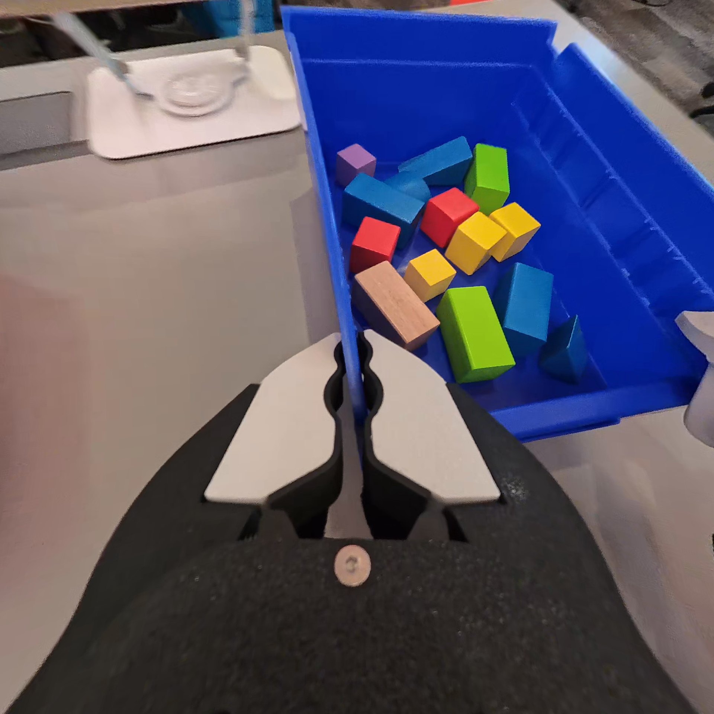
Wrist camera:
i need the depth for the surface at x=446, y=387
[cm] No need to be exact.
Approx. 9 cm
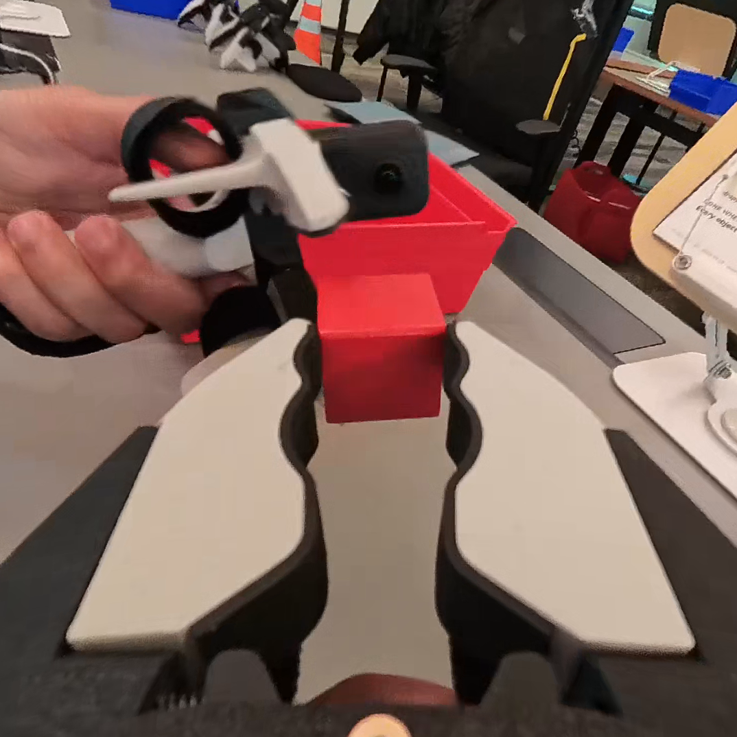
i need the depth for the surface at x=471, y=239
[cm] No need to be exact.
Approx. 46 cm
